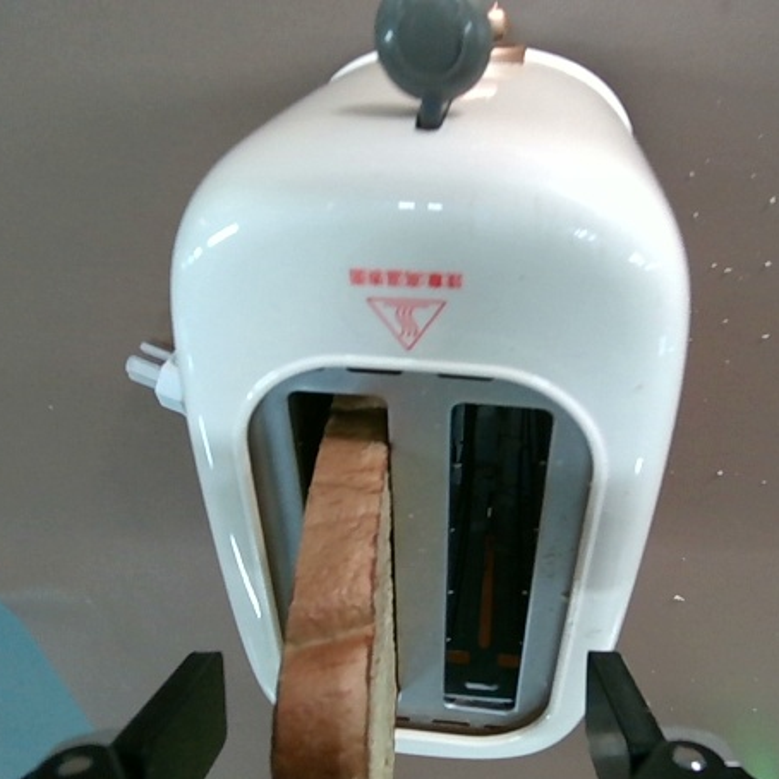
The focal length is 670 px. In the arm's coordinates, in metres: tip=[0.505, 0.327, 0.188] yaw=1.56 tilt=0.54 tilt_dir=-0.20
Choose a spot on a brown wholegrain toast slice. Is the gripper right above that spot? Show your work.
Brown wholegrain toast slice: pixel (337, 676)
Where the gripper would land: (406, 670)
Error right in the image ~ -0.009 m
Error up in the image ~ 0.028 m
Image right, in the arm's axes = (cos(yaw), sin(yaw)) = (cos(1.56), sin(1.56)) = (0.011, 1.000)
Image up, in the arm's axes = (-sin(yaw), cos(yaw)) = (-1.000, 0.011)
Move = error right * image right + error up * image up = -0.009 * (0.011, 1.000) + 0.028 * (-1.000, 0.011) = (-0.028, -0.009) m
Goal = tip + move = (0.505, 0.327) + (-0.028, -0.009) = (0.477, 0.318) m
Length of the move = sqrt((-0.028)**2 + (-0.009)**2) = 0.029 m
Lined up (within 0.02 m)? 0.029 >= 0.02, so no
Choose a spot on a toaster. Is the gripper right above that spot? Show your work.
Toaster: pixel (474, 273)
Where the gripper would land: (406, 670)
Error right in the image ~ 0.013 m
Error up in the image ~ 0.090 m
Image right, in the arm's axes = (cos(yaw), sin(yaw)) = (cos(1.56), sin(1.56)) = (0.011, 1.000)
Image up, in the arm's axes = (-sin(yaw), cos(yaw)) = (-1.000, 0.011)
Move = error right * image right + error up * image up = 0.013 * (0.011, 1.000) + 0.090 * (-1.000, 0.011) = (-0.090, 0.014) m
Goal = tip + move = (0.505, 0.327) + (-0.090, 0.014) = (0.415, 0.341) m
Length of the move = sqrt((-0.090)**2 + 0.014**2) = 0.091 m
Lined up (within 0.02 m)? 0.091 >= 0.02, so no
